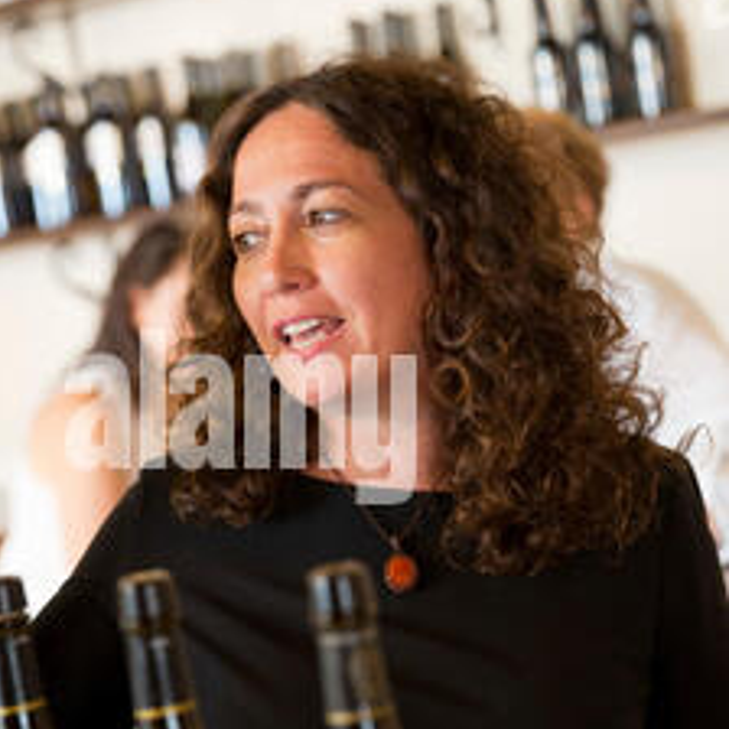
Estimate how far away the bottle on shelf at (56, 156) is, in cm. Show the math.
Endpoints: (45, 80), (80, 221)
True span ≈ 31.0 cm
Apparent span = sqrt((80 - 45)^2 + (221 - 80)^2) = 145 px
Focal length ≈ 1780 px
Distance from the camera = focal length * true span / apparent span = 1780 * 31.0 / 145 = 380.6 cm
